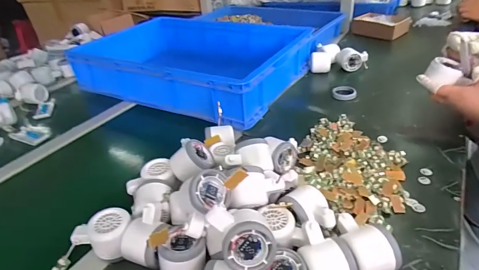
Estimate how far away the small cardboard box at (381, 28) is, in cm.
117.8
